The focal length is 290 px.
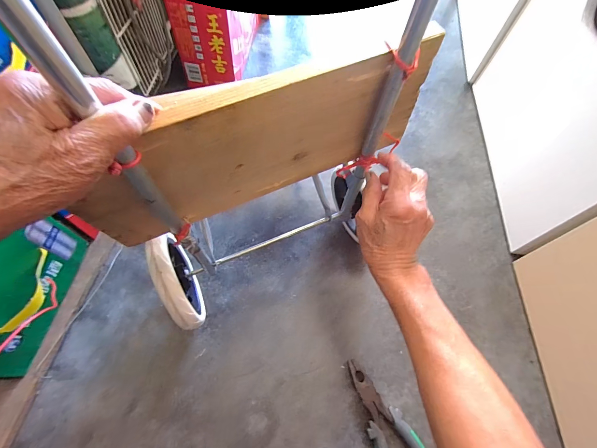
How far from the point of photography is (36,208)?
6.03 inches

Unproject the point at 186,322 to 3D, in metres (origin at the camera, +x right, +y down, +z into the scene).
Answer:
(-0.142, 0.125, 0.369)

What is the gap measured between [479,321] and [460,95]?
57.5 cm

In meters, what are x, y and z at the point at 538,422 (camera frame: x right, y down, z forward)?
(0.341, 0.283, 0.414)

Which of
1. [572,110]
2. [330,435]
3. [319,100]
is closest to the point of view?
[319,100]

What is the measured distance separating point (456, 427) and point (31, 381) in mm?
531

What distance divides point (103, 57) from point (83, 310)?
39.5 cm

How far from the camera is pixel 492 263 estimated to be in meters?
0.531

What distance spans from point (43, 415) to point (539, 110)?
92.4cm

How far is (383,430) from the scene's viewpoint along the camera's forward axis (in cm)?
39.9

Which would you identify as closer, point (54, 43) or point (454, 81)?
point (54, 43)

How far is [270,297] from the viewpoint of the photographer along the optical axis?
1.592 ft

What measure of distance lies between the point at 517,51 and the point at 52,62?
79.5 cm

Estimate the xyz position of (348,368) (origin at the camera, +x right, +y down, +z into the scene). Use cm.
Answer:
(7.4, 21.5, 43.3)

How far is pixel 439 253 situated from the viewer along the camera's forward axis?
53.9cm

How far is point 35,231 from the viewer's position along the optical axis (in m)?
0.389

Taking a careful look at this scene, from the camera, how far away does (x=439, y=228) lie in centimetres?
56.8

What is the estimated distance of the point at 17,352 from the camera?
0.393 metres

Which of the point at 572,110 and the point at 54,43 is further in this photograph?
the point at 572,110

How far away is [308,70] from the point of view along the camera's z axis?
0.760 ft

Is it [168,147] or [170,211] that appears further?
[170,211]

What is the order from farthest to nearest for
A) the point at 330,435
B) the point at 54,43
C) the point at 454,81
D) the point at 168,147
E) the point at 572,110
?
the point at 454,81 → the point at 572,110 → the point at 330,435 → the point at 168,147 → the point at 54,43

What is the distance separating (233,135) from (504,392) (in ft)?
0.967
